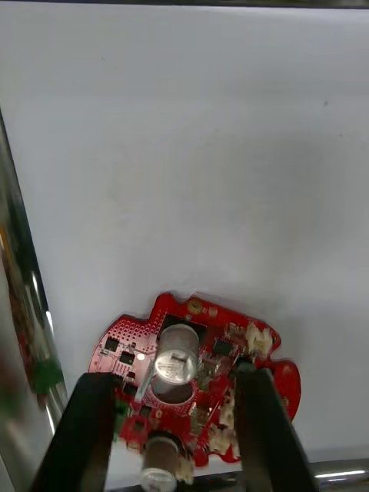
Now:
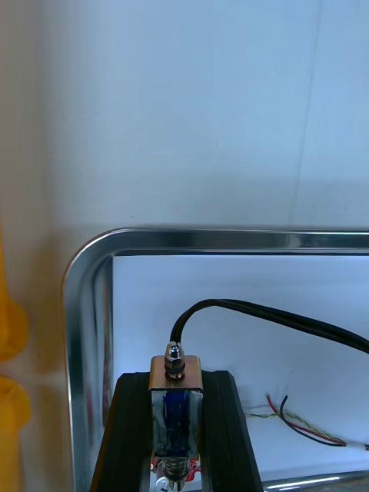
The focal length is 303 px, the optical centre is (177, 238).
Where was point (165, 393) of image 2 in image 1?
moved
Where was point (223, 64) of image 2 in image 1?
out of view
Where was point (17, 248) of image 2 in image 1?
out of view
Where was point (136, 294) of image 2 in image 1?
[59, 119]
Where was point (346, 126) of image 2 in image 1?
out of view
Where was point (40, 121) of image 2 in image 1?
out of view
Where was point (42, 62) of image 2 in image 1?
out of view
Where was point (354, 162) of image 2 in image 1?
out of view
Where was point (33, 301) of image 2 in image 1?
out of view
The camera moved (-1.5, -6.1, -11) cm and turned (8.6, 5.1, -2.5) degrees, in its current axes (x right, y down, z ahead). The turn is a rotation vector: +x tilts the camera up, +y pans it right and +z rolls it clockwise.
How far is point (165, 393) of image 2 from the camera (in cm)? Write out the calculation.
In image 1: it moved, so can't triangulate
Estimated depth ≈ 8.8 cm
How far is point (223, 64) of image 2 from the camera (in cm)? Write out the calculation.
In image 1: out of view, so can't triangulate
Estimated depth ≈ 17.9 cm
